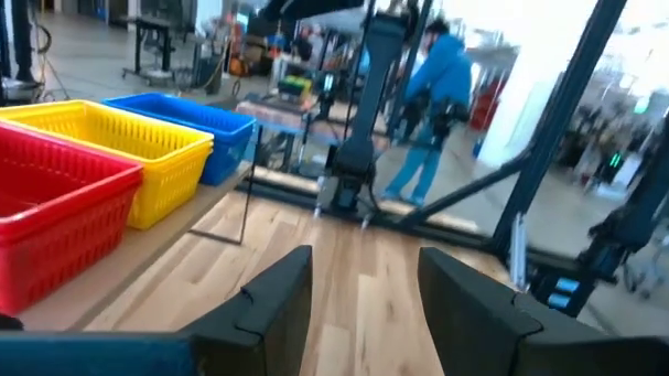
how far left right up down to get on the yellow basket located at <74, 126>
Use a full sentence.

Relative to where the gripper currently aims, the yellow basket located at <74, 126> lies 288 mm to the left and 4 mm up.

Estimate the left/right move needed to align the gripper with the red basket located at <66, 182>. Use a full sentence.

The off-center distance of the red basket located at <66, 182> from the gripper centerline is 222 mm to the left.

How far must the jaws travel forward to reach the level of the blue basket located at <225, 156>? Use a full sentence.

Moving straight along its axis, the tool tip reaches the level of the blue basket located at <225, 156> after 312 mm.

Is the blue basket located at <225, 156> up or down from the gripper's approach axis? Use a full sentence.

In the gripper's own frame, pointing straight at the blue basket located at <225, 156> requires the gripper to move down.

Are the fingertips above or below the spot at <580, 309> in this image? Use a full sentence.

In the image, the fingertips are above the spot at <580, 309>.

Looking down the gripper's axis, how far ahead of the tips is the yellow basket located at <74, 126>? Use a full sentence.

Counting only the direction the gripper points, the yellow basket located at <74, 126> is ahead of the jaw tips by 276 mm.

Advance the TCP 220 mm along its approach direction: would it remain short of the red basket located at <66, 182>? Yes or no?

no

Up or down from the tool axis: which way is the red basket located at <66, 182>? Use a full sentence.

For pointing at the red basket located at <66, 182>, the required vertical shift in the gripper frame is down.

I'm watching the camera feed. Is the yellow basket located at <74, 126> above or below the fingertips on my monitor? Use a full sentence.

In the photo, the yellow basket located at <74, 126> is above the fingertips.

